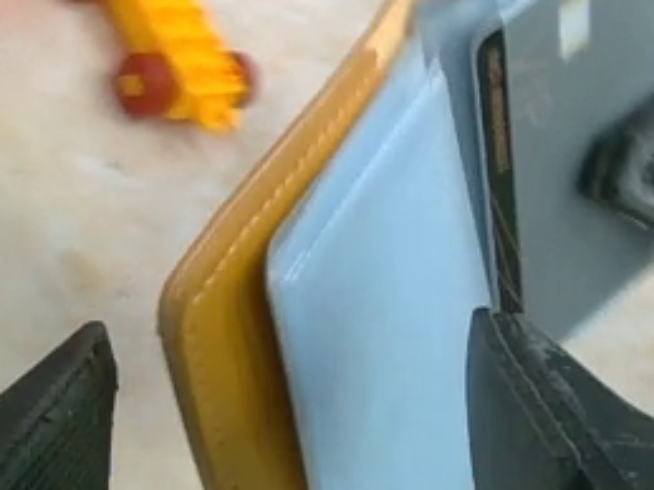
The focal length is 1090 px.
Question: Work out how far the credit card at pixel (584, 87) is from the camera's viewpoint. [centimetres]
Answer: ~20.6 centimetres

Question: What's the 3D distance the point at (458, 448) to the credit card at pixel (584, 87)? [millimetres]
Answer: ~72 millimetres

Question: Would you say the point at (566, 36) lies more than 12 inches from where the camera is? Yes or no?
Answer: no

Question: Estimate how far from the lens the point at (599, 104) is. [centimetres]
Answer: ~21.3 centimetres

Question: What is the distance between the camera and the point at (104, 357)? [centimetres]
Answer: ~13.1 centimetres

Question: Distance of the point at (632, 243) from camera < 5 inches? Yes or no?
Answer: no

